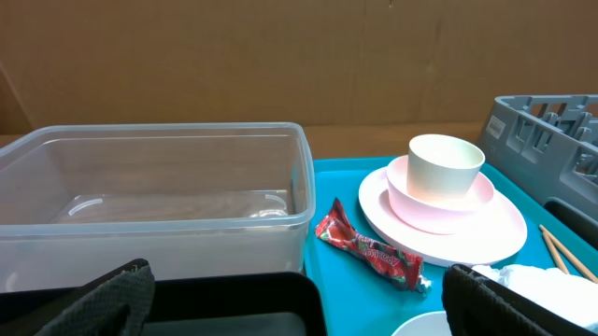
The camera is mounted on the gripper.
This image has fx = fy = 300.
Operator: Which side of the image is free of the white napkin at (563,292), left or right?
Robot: left
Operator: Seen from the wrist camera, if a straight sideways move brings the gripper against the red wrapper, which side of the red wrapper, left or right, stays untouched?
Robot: right
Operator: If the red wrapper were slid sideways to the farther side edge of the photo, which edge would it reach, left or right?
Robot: left
